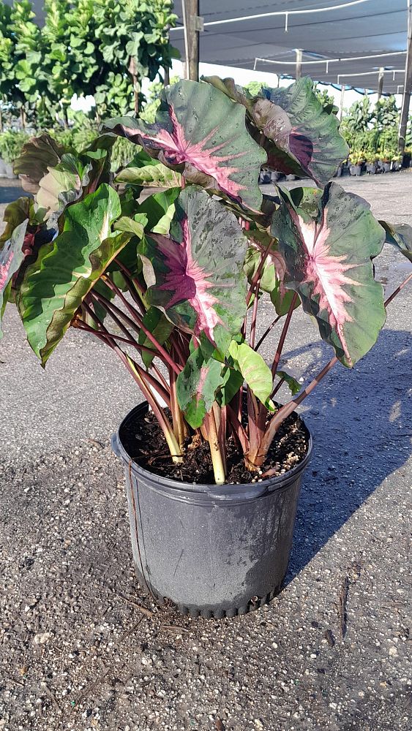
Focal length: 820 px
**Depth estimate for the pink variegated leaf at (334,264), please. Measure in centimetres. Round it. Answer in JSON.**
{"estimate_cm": 106}

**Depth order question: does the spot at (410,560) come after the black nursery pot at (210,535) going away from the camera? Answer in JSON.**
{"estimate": true}

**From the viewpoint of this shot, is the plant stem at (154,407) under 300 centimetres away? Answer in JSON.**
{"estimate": true}

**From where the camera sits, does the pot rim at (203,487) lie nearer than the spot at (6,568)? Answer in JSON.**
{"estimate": true}

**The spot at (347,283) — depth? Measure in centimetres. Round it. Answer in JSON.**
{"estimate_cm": 105}

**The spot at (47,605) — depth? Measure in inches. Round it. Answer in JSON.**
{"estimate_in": 50}

